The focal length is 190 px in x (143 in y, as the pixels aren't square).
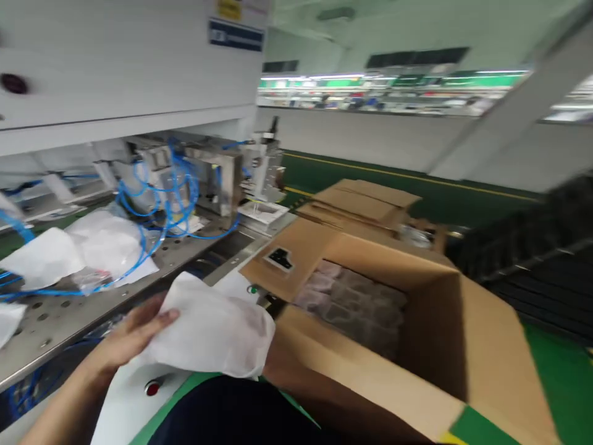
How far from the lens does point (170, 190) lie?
19.31 inches

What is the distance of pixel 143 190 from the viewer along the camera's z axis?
478 mm

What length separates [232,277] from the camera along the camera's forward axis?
0.569m

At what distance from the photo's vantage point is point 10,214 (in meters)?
0.279

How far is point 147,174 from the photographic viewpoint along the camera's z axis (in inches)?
17.03

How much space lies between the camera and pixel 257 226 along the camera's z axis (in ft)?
2.585

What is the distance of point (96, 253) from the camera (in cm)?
39.0

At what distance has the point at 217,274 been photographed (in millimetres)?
563

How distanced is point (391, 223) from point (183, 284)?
2437mm

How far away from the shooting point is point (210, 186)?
886 mm

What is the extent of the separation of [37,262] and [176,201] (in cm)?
47.3

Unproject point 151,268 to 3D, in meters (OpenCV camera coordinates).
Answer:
(-0.400, 0.182, 0.455)

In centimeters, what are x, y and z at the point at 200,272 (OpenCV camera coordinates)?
(-38.6, 28.3, 74.3)

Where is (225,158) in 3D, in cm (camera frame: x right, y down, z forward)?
(-17.0, -21.4, 46.1)

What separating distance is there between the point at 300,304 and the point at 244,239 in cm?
38.5
